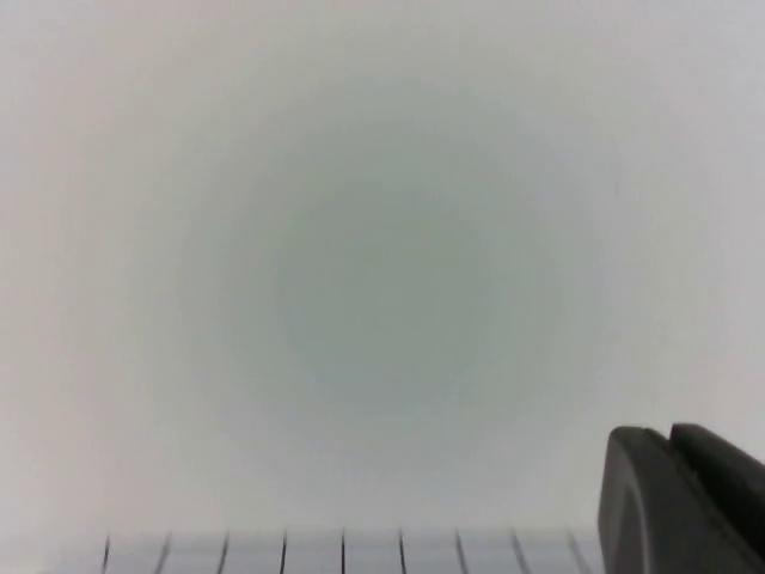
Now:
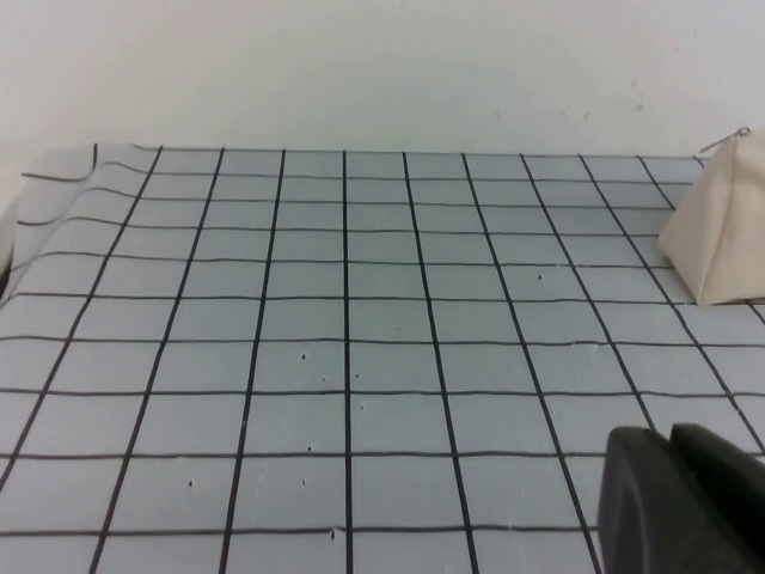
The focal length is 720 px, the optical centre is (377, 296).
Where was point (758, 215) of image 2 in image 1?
hidden
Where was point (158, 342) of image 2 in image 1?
out of view
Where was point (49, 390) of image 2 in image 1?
out of view
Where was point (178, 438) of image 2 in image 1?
out of view
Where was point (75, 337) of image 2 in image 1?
out of view
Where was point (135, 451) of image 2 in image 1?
out of view
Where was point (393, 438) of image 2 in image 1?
out of view
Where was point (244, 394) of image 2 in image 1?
out of view
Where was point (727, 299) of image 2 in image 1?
out of view
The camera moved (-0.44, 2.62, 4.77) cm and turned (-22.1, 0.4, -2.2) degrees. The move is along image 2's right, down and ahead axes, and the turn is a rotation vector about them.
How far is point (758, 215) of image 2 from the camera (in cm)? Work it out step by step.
Same point in image 1: hidden, so can't triangulate
Estimated depth ≈ 41.2 cm
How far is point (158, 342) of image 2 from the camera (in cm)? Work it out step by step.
Same point in image 1: out of view, so can't triangulate
Estimated depth ≈ 39.4 cm
